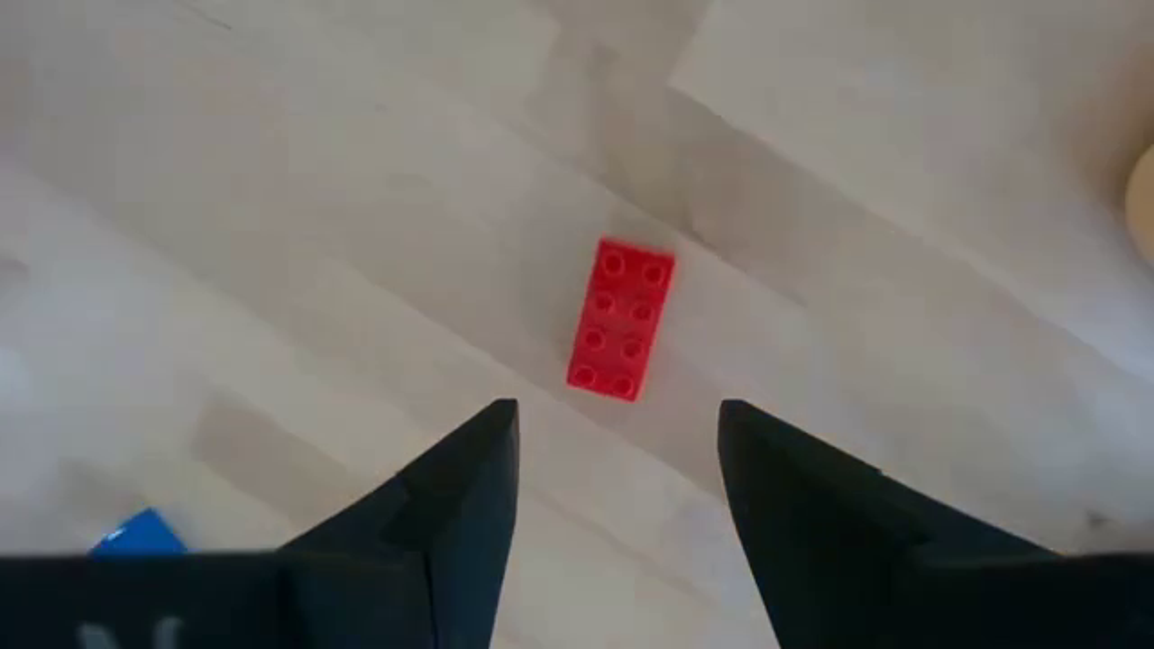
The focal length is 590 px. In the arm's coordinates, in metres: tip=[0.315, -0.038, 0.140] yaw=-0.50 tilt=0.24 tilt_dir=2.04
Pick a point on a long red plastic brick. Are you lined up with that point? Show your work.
Long red plastic brick: at (621, 319)
Where the gripper would land: (668, 292)
Offset right in the picture ≈ -0.019 m
Offset up in the picture ≈ -0.013 m
Picture right, in the arm's axes = (cos(yaw), sin(yaw)) = (cos(-0.50), sin(-0.50)) = (0.878, -0.479)
Picture up, in the arm's axes = (-sin(yaw), cos(yaw)) = (0.479, 0.878)
Move = offset right × picture right + offset up × picture up = -0.019 × (0.878, -0.479) + (-0.013) × (0.479, 0.878) = (-0.023, -0.002) m
Target = tip + move = (0.315, -0.038) + (-0.023, -0.002) = (0.292, -0.040) m
Length of the move = √((-0.023)² + (-0.002)²) = 0.023 m
Lined up (within 0.02 m)? 0.023 ≥ 0.02, so no
